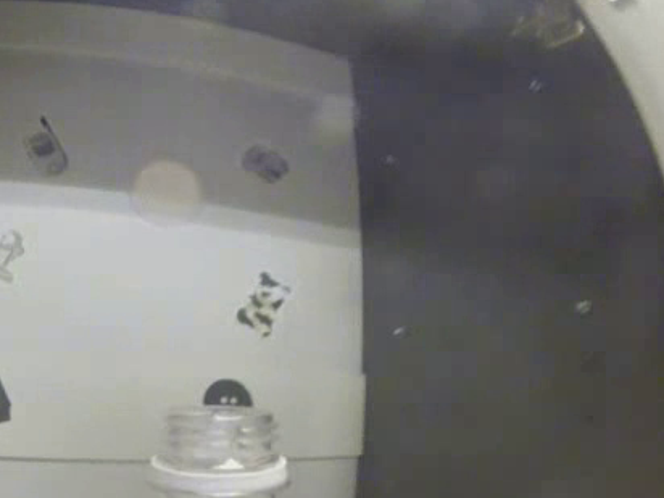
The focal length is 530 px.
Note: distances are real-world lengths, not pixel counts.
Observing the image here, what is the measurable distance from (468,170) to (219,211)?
0.197 m

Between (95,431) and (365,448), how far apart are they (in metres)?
0.220

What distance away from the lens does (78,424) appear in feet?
0.974

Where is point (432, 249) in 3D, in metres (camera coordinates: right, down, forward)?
(0.076, -0.002, 0.387)

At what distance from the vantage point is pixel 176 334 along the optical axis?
35.7cm

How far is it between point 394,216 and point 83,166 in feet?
0.837

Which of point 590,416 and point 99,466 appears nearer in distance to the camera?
point 590,416

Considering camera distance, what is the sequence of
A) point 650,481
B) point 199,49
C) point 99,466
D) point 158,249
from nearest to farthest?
point 650,481 < point 99,466 < point 158,249 < point 199,49

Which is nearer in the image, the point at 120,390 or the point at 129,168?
the point at 120,390

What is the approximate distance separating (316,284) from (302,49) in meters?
0.296

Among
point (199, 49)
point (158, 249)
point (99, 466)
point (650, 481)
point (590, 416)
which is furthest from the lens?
point (199, 49)

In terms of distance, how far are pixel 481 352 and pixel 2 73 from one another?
443 mm

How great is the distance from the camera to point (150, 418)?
324mm

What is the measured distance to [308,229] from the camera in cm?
45.1

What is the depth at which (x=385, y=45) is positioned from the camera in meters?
0.491

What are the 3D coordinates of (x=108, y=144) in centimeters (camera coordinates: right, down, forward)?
(-17.2, -10.4, 38.5)

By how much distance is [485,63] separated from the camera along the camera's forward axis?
1.191 ft

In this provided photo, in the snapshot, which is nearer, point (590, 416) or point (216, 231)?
point (590, 416)

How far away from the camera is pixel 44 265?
32.6 centimetres

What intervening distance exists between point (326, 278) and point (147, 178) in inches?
6.92

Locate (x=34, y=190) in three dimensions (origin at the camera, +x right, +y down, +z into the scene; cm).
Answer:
(-21.6, -6.1, 34.0)

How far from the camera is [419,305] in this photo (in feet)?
1.265

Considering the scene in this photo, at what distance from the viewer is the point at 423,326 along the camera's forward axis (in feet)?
1.239
